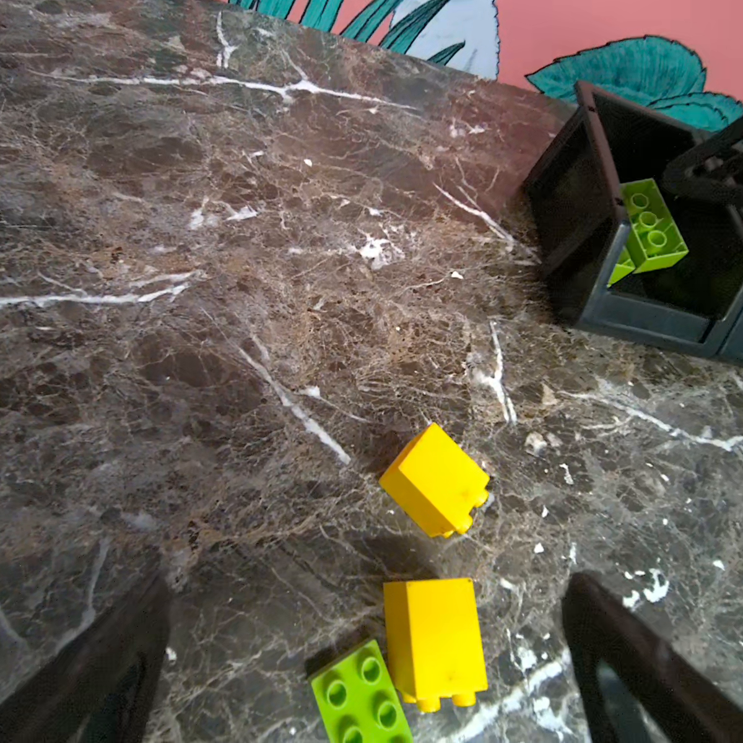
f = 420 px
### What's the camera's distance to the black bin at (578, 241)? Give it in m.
0.29 m

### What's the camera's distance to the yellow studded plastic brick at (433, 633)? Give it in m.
0.17 m

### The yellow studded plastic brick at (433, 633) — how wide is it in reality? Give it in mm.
41 mm

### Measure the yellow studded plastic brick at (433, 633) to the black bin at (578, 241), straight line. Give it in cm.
25 cm

